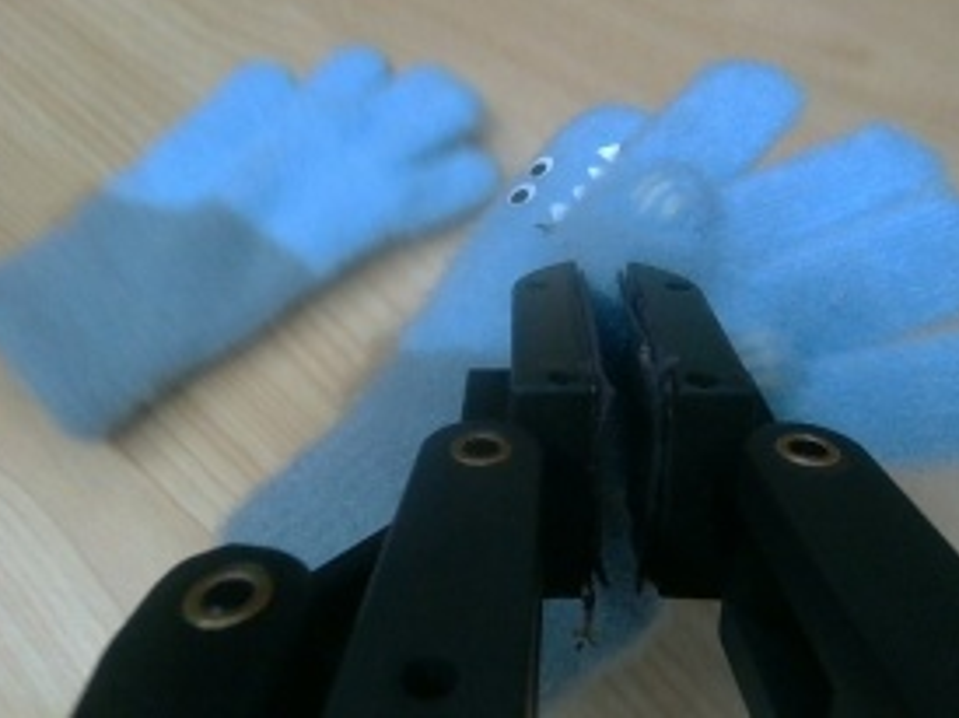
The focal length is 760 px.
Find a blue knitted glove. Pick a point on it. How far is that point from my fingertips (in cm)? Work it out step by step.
Where the fingertips would meet: at (583, 341), depth ≈ 11.2 cm
Blue knitted glove: at (320, 166), depth ≈ 19.5 cm
Ahead = object depth - fingertip depth = 19.5 - 11.2 = 8.3 cm
Right of the fingertips ≈ -6.1 cm
Down from the fingertips ≈ -4.0 cm
Total distance = √(ahead² + right² + down²) = √(8.3² + (-6.1)² + (-4.0)²) = 11.0 cm
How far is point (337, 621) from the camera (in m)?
0.061
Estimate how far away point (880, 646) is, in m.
0.049
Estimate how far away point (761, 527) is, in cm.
6.6
